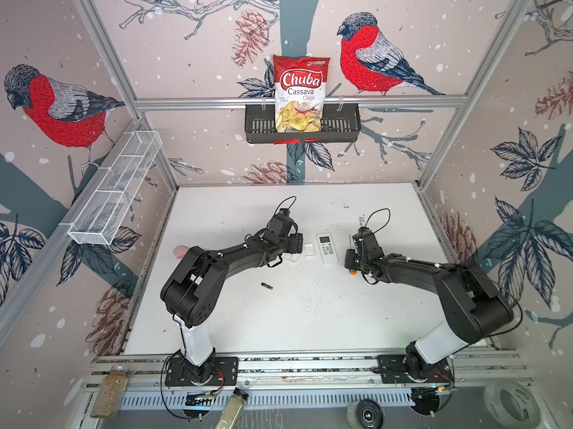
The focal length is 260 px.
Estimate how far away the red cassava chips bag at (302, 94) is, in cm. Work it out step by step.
Edge pixels: (302, 55), (302, 133)
Physical span ≈ 24.3 cm
Span in the image = 133 − 55 = 78 px
Depth = focal length × physical span / span in the image = 260 × 24.3 / 78 = 81.0 cm
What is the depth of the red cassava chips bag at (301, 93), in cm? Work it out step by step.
Edge pixels: (275, 93), (327, 93)
Physical span ≈ 17.2 cm
Span in the image = 327 − 275 = 52 px
Depth = focal length × physical span / span in the image = 260 × 17.2 / 52 = 86.0 cm
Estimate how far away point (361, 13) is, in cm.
78.2
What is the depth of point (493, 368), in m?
0.759
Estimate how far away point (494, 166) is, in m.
0.814
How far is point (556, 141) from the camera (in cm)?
63.9
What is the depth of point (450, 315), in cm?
48.7
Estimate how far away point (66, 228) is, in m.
0.638
